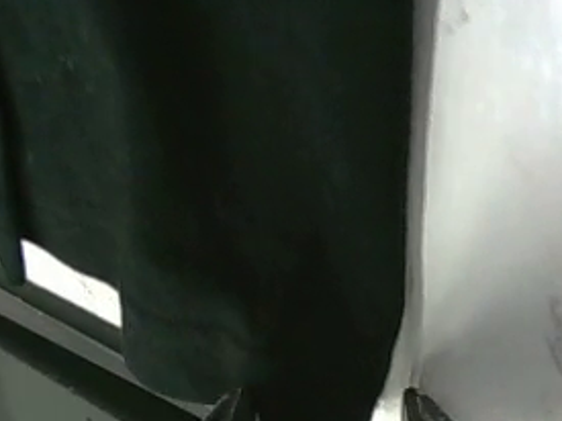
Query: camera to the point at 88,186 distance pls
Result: Roughly 17.3 centimeters from the viewpoint.
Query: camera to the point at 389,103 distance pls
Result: Roughly 11.9 centimeters from the viewpoint.
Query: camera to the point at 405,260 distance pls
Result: Roughly 13.3 centimeters from the viewpoint.
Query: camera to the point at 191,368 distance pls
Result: Roughly 15.7 centimeters from the viewpoint.
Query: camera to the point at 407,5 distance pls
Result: Roughly 11.4 centimeters from the viewpoint.
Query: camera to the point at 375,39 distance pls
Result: Roughly 11.6 centimeters from the viewpoint.
